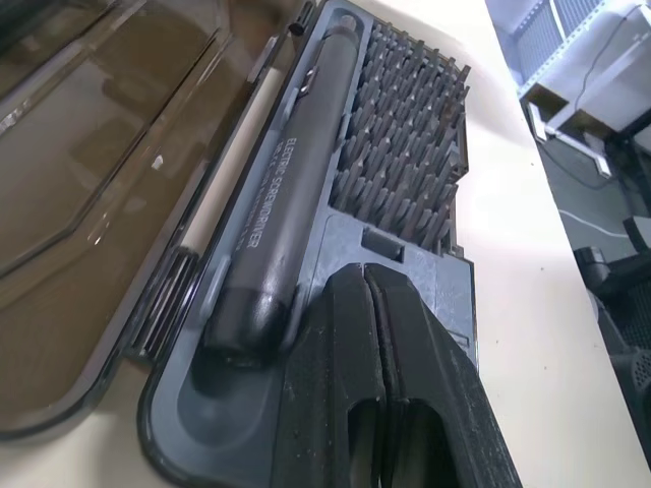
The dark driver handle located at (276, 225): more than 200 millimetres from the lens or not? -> no
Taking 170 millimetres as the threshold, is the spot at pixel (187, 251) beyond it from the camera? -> no
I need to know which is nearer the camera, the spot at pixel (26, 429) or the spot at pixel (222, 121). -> spot at pixel (26, 429)
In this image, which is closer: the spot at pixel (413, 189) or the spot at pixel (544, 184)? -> spot at pixel (413, 189)
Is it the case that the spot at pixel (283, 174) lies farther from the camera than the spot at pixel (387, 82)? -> no
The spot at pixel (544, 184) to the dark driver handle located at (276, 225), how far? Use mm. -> 176
